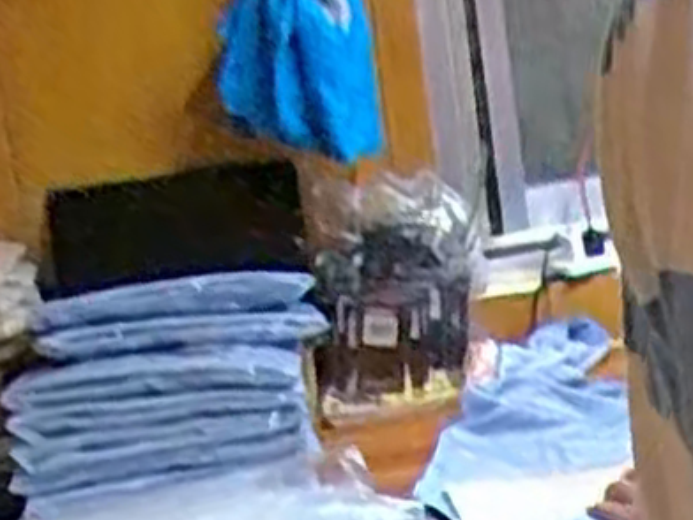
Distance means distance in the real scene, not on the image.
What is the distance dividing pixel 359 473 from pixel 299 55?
45.2 cm

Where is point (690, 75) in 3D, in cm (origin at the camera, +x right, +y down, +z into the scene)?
(7.9, -4.3, 30.5)

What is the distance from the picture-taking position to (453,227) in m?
1.418

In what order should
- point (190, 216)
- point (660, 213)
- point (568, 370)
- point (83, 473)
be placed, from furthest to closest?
1. point (190, 216)
2. point (568, 370)
3. point (83, 473)
4. point (660, 213)

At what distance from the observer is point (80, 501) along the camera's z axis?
1.149 meters

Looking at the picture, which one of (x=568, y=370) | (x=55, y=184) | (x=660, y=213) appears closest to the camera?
(x=660, y=213)

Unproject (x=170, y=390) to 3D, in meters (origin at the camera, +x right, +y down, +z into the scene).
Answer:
(-0.158, 0.117, 1.221)

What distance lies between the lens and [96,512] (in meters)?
1.131

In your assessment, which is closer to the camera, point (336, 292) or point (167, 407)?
point (167, 407)

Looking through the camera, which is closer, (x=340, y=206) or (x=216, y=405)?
(x=216, y=405)

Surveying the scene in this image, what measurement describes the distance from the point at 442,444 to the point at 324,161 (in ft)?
1.091

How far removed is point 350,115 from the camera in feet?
4.491

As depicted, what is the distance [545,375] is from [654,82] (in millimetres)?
1075

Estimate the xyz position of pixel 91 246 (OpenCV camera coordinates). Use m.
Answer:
(-0.293, -0.015, 1.560)

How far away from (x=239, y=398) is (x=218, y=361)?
43mm

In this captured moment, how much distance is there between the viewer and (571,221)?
5.210 feet

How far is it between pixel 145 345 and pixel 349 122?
314 millimetres

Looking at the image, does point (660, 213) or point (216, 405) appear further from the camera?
point (216, 405)

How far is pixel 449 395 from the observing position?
1.434 meters

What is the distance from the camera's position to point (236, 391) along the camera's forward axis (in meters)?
1.213

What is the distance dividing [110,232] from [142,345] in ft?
1.260

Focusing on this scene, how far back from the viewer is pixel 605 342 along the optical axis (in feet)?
4.888

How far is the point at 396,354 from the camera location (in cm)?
140.9
